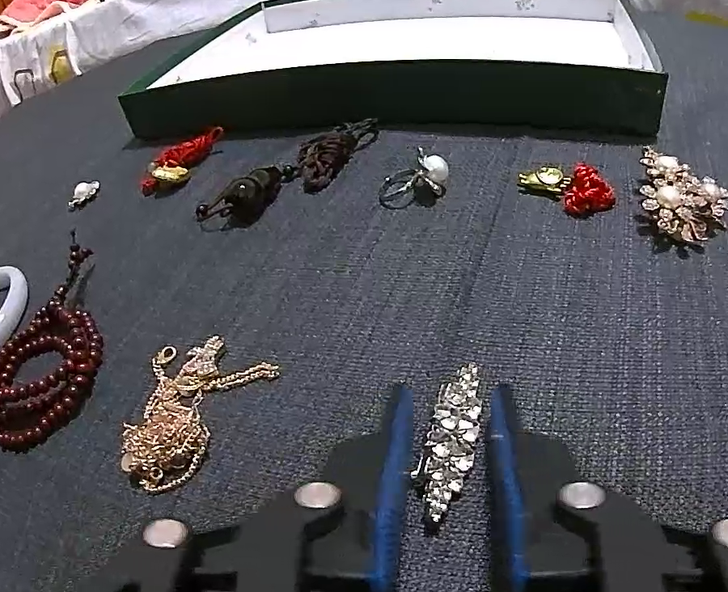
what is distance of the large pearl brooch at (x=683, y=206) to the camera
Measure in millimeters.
About 152 mm from the camera.
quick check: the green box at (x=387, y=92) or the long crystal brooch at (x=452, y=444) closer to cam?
The long crystal brooch is closer.
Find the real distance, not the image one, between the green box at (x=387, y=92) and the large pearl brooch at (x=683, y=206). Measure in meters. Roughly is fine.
~0.15 m
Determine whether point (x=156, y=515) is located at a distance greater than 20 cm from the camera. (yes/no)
no
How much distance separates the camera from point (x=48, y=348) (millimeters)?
I'd estimate 183 mm.
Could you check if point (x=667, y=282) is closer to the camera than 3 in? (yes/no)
no
